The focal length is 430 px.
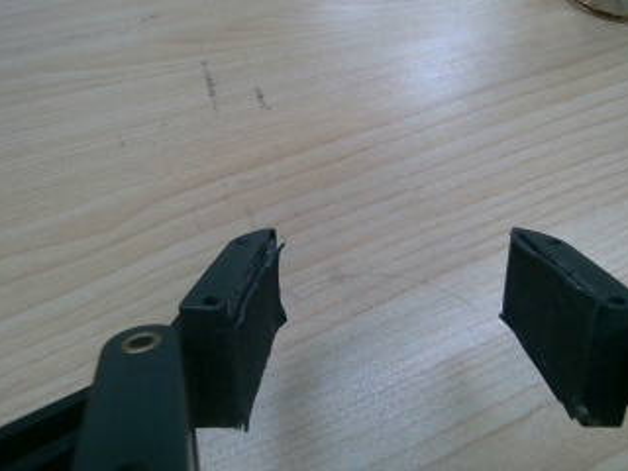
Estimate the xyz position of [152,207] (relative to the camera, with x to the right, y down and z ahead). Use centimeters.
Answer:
(-6.2, -1.1, 17.0)

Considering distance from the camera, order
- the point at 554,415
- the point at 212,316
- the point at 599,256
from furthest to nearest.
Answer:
the point at 599,256 → the point at 554,415 → the point at 212,316

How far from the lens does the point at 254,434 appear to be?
120 mm

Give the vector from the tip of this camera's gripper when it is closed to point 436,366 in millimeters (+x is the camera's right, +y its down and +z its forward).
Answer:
(18, 32, 12)

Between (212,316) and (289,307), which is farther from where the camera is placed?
(289,307)

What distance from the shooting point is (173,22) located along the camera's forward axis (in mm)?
243

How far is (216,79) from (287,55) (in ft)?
0.123

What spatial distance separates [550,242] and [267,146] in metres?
0.125

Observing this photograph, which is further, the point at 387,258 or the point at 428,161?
the point at 428,161

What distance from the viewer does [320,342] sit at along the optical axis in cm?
13.2

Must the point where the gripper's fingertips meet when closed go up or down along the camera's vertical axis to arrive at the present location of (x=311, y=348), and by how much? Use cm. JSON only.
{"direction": "down", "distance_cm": 2.7}

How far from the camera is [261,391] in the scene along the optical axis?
0.126 meters

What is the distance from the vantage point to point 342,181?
0.168m

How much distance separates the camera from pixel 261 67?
21.3 cm

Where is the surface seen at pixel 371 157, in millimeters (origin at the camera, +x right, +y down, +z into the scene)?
(24, -32, 174)

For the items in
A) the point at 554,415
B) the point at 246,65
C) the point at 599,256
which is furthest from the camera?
the point at 246,65

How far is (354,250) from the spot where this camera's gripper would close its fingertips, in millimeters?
38

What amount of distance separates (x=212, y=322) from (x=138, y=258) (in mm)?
97

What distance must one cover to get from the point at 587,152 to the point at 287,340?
14.2 centimetres

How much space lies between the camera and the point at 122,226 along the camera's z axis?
16.6 cm

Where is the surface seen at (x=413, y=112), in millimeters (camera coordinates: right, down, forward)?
(44, -55, 187)

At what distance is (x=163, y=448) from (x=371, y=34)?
0.726ft

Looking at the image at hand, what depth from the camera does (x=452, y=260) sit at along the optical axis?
144mm

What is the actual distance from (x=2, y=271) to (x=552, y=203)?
20.1cm

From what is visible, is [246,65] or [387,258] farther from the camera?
[246,65]

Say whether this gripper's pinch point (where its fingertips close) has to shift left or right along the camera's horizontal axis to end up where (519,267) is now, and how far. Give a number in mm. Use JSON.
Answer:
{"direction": "right", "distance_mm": 26}

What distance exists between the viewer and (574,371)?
71mm
